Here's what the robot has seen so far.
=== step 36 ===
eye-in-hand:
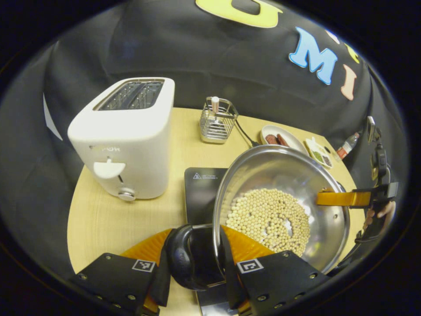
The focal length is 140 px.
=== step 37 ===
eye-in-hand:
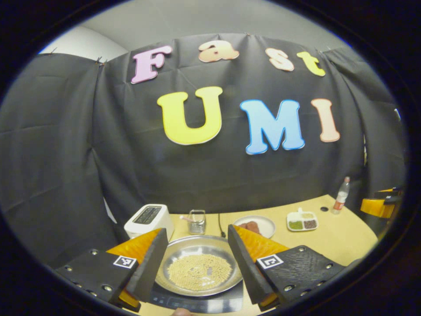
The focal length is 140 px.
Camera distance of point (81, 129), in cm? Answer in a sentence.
The z-distance from the camera to point (81, 129) is 59.1 cm.
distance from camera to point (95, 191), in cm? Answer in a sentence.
In camera coordinates, point (95, 191) has a depth of 65.1 cm.
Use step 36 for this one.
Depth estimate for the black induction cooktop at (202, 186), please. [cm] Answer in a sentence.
The estimated depth of the black induction cooktop at (202, 186) from the camera is 24.8 cm.
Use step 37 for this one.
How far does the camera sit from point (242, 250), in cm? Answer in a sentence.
Along the camera's viewing axis, point (242, 250) is 9.0 cm out.
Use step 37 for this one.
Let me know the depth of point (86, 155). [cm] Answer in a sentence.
By my estimate, point (86, 155) is 63.0 cm from the camera.
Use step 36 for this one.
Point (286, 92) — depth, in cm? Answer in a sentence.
Along the camera's viewing axis, point (286, 92) is 50.9 cm out.
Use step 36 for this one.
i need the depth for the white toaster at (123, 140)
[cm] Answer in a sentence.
The range from the camera to the white toaster at (123, 140) is 12.9 cm.
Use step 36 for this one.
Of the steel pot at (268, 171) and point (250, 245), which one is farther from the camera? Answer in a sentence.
Between point (250, 245) and the steel pot at (268, 171), the greater distance from the camera belongs to the steel pot at (268, 171).
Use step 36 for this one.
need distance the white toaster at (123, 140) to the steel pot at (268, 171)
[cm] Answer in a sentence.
The distance from the white toaster at (123, 140) to the steel pot at (268, 171) is 23.1 cm.
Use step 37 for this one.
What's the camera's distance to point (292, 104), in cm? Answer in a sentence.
The range from the camera to point (292, 104) is 64.5 cm.
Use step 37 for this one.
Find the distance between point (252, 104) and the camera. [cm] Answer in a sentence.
The camera is separated from point (252, 104) by 65.8 cm.
